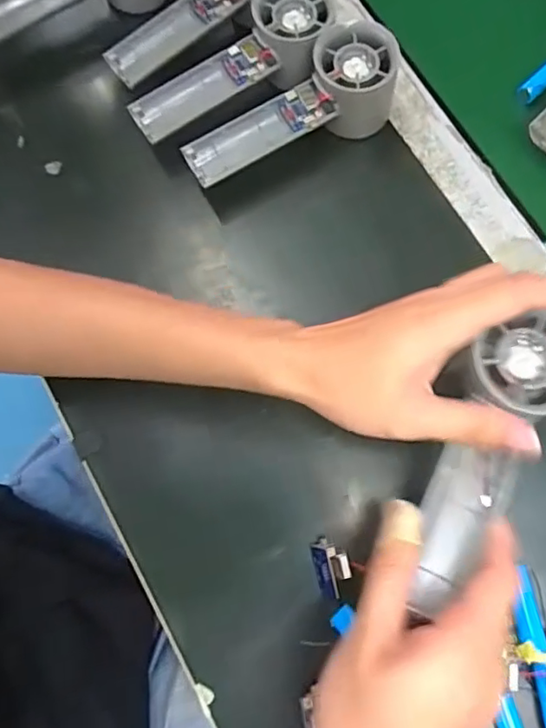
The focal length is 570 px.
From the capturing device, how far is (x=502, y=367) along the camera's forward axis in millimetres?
269

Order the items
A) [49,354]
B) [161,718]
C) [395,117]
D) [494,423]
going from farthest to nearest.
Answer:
[161,718] → [395,117] → [49,354] → [494,423]

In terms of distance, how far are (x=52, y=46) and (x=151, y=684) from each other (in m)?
0.52

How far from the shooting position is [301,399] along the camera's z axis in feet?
0.95

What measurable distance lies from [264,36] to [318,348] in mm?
236

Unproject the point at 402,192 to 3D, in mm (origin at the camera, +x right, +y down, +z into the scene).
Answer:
(92, -122, 390)

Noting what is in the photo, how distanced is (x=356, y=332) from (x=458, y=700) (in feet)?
0.53

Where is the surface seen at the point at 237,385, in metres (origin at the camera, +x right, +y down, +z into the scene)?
(-0.018, 0.011, 0.314)

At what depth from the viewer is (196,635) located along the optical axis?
35.1 cm

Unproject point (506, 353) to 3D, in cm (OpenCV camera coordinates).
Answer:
(11.6, -0.6, 27.0)

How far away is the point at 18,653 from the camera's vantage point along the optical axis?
0.40m

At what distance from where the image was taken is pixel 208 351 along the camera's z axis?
0.30 meters

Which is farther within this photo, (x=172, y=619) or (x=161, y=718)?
(x=161, y=718)

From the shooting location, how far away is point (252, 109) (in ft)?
1.29

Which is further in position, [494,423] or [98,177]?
[98,177]

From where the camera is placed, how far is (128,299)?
0.32 m

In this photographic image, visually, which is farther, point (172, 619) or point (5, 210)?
point (5, 210)

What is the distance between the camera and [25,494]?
0.54m

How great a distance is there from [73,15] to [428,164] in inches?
11.34

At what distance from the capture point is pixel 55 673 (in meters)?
0.43

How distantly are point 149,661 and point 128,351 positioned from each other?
0.32m

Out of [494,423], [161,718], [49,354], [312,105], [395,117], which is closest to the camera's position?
[494,423]

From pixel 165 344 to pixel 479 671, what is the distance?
0.702 ft
